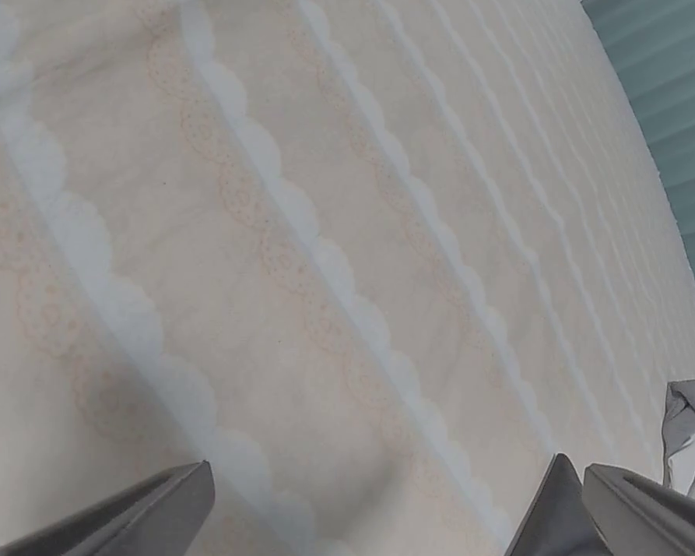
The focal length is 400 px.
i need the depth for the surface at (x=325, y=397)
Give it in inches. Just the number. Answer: 5.9
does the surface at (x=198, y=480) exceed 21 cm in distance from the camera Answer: no
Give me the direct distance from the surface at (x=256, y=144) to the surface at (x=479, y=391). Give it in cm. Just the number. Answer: 16.4
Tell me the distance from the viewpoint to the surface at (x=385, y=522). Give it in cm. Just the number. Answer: 15.1
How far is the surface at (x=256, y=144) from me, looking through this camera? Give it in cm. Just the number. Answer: 15.7
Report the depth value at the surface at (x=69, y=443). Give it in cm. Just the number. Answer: 9.5
